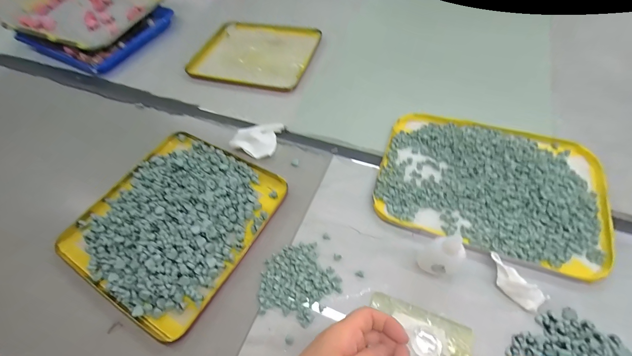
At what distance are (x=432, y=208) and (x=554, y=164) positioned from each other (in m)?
0.180

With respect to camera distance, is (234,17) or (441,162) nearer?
(441,162)

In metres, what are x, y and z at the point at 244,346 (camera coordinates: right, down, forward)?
(-0.078, 0.184, 0.311)

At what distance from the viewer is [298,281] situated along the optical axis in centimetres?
33.6

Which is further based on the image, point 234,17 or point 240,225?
point 234,17

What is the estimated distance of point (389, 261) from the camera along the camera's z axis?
0.348m

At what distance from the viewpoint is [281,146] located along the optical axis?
1.526 ft

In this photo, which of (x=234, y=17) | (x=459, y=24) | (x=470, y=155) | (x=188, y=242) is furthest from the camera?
(x=234, y=17)

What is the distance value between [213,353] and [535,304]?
0.348 m

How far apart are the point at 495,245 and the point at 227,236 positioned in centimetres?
33.2

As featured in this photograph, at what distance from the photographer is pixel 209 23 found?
78.2 centimetres

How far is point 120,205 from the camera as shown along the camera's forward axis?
412mm

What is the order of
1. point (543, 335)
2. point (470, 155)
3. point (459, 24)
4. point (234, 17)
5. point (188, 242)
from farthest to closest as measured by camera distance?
point (234, 17) → point (459, 24) → point (470, 155) → point (188, 242) → point (543, 335)

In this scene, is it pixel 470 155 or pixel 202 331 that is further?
pixel 470 155

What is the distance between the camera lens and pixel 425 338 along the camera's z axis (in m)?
0.264

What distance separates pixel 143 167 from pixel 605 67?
32.11 inches

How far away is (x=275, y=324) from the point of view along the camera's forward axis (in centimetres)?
32.0

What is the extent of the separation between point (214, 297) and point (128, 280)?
113 millimetres

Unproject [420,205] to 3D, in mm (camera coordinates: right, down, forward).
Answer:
(139, 37, 379)

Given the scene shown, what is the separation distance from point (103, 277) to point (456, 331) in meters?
0.421

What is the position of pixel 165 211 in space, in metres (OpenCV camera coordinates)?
(-0.206, 0.046, 0.390)

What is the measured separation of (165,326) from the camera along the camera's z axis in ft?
1.087

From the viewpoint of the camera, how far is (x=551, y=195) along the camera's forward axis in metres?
0.354
